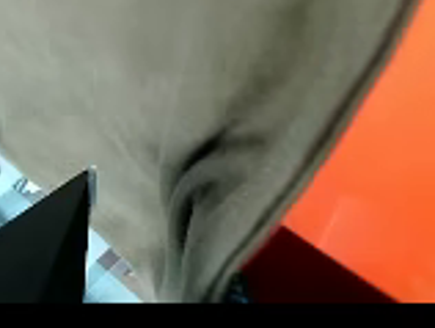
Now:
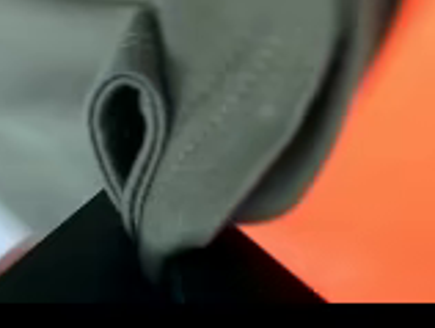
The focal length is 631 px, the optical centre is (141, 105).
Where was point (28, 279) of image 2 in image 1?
on the gripper
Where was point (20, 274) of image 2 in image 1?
on the gripper
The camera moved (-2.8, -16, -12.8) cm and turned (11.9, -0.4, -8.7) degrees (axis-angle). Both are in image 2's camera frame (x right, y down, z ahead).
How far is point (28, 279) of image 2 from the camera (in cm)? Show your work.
Match in image 1: it moves with the camera, so can't triangulate
Depth by eye ≈ 12.9 cm
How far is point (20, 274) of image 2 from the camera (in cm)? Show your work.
Match in image 1: it moves with the camera, so can't triangulate
Depth by eye ≈ 13.0 cm
